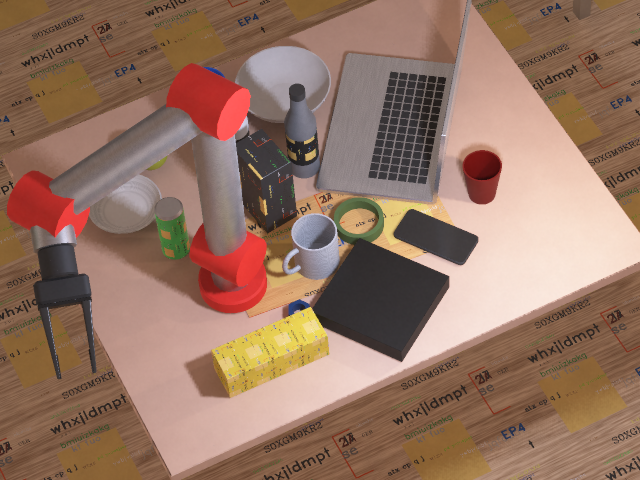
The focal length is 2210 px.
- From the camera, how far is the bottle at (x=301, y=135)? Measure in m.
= 4.12
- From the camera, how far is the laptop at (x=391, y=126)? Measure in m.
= 4.27
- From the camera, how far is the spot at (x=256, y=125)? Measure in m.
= 4.31
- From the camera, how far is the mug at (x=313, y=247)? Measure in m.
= 4.13
